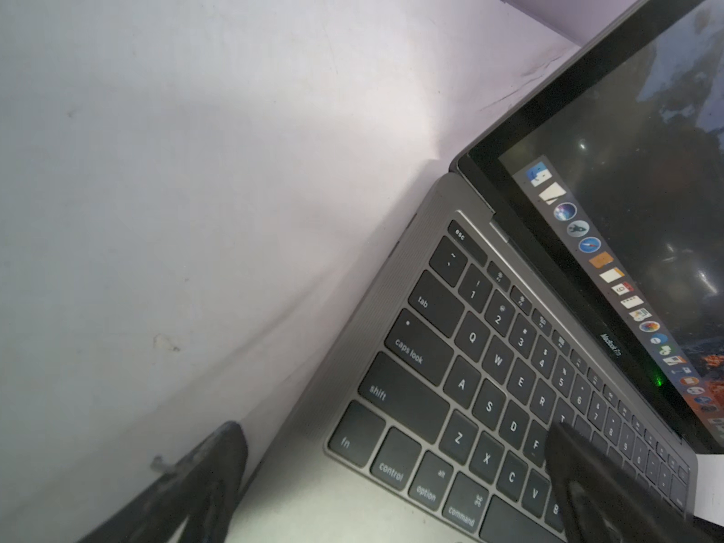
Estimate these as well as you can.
**Question:** Where's the laptop at (604, 287) relative to the claw, left or right?
**Answer:** right

**Question:** From the camera, how far is the laptop at (604, 287)?
**Answer:** 17.3 cm

